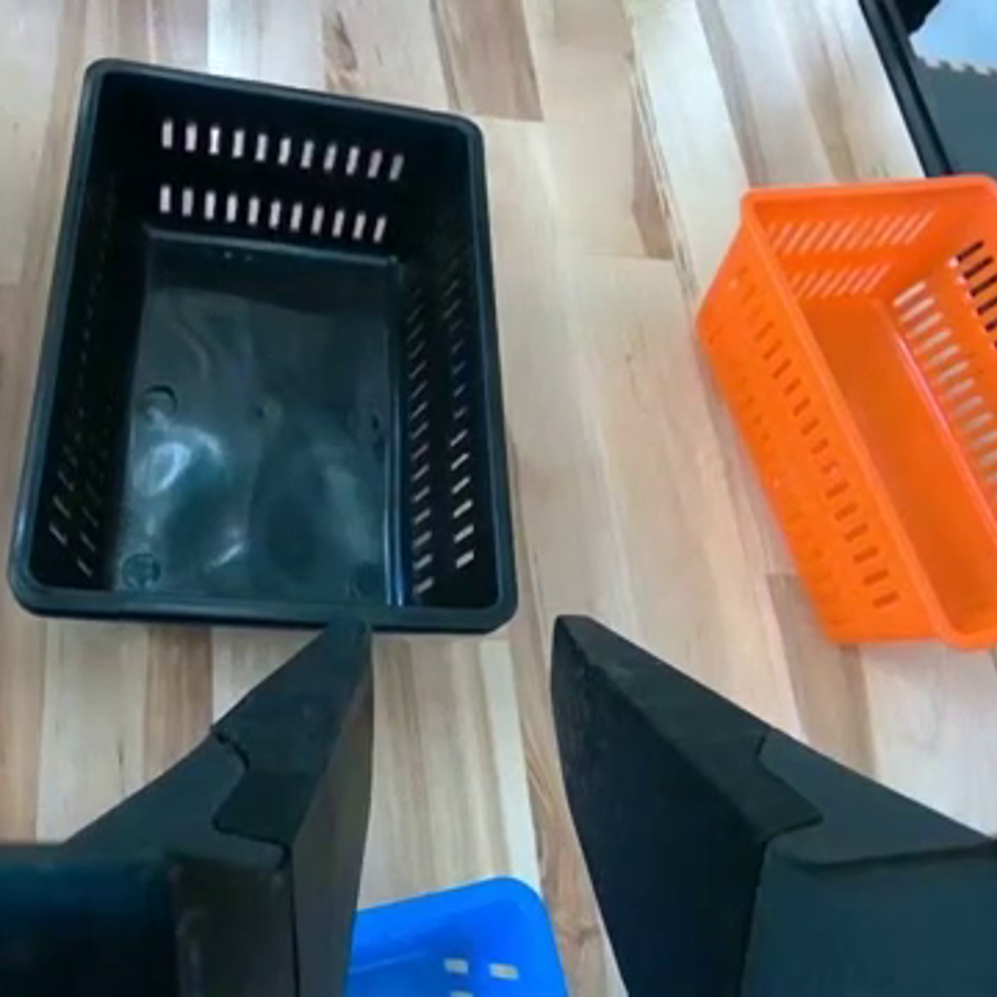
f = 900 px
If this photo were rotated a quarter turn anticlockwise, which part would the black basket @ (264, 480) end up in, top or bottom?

bottom

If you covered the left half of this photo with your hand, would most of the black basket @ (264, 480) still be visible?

no

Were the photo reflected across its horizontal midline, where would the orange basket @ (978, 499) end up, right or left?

right

